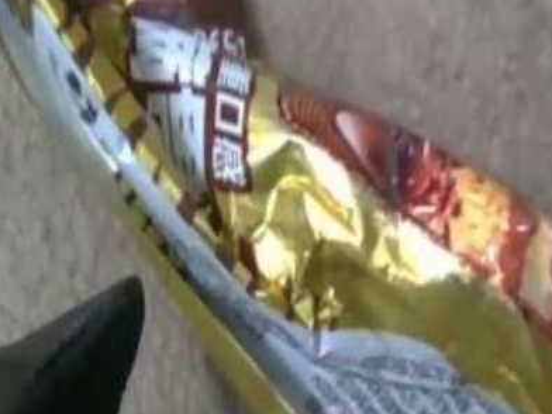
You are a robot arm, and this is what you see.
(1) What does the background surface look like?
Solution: It is a plain, greyish-brown surface with a slightly speckled look.
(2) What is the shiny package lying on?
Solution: It is lying on a greyish-brown surface.
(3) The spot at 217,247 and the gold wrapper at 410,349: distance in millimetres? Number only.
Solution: 33
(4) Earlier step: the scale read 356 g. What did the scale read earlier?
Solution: The scale read 356 g.
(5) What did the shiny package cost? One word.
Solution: Unknown
